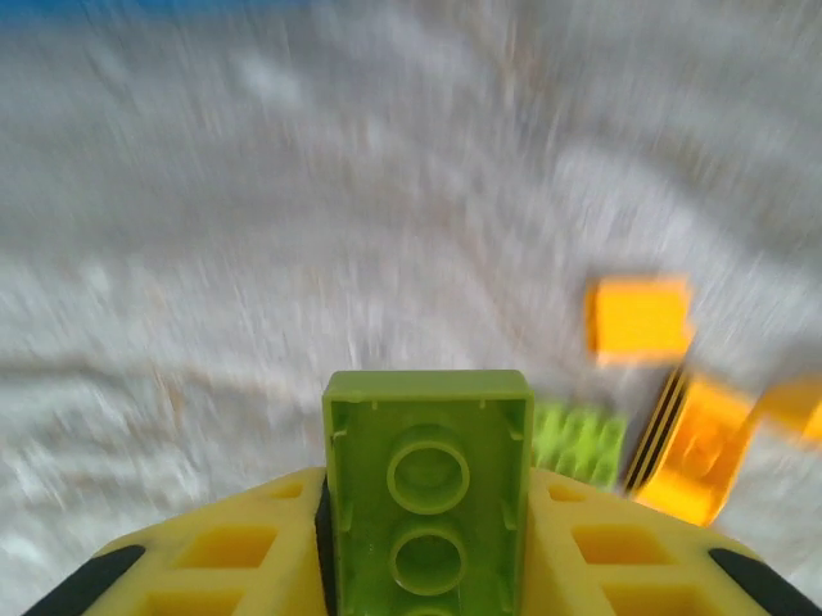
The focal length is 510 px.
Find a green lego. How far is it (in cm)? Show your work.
Location: (429, 448)
Edge pixels: (330, 493), (525, 493)
Size in the image = 525 − 330 = 195 px
Physical size ≈ 3.0 cm
Distance = focal length × physical size / size in the image = 510 × 3.0 / 195 = 7.8 cm
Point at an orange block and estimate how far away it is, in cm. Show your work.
Location: (635, 315)
Edge pixels: (586, 320), (686, 320)
Size in the image = 686 − 586 = 100 px
Physical size ≈ 4.1 cm
Distance = focal length × physical size / size in the image = 510 × 4.1 / 100 = 20.9 cm
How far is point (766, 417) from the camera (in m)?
0.224
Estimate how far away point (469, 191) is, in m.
0.227
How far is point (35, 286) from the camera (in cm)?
21.3
